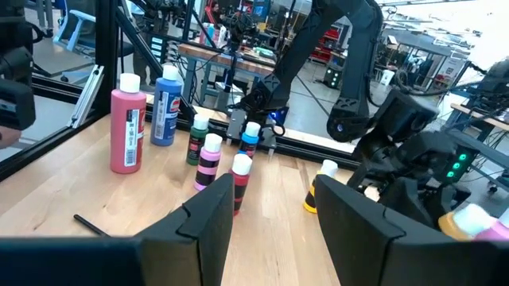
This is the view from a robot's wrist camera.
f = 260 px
How wide do my fingers need to spread to hold the pink bottle at [128, 98]? Answer in a sentence.
The physical width of the pink bottle at [128, 98] comes out to 48 mm.
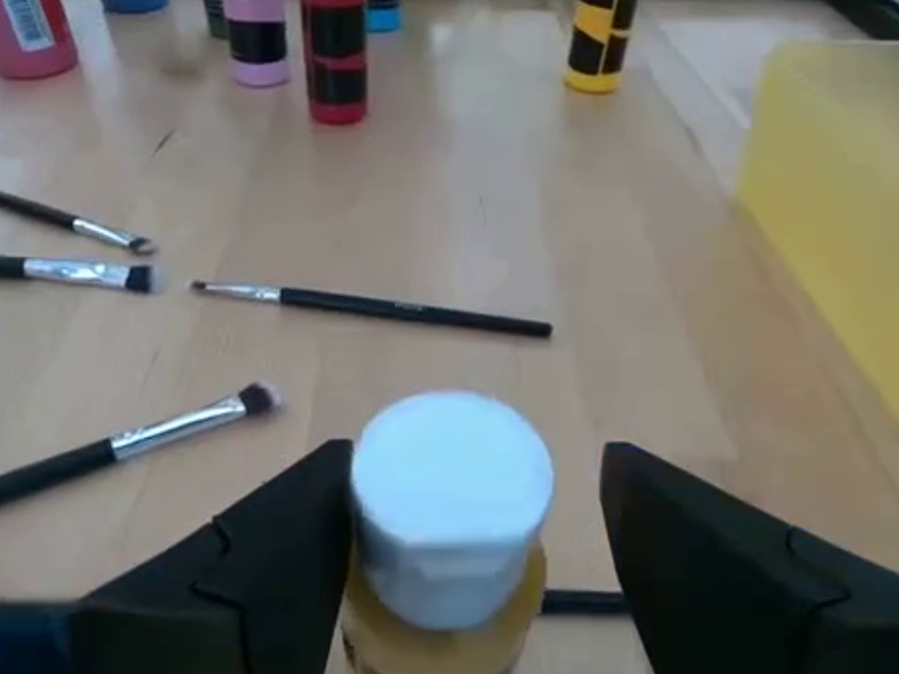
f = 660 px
How wide do my fingers need to spread to hold the white cap at [452, 466]? Answer in a sentence.
The physical width of the white cap at [452, 466] comes out to 24 mm.
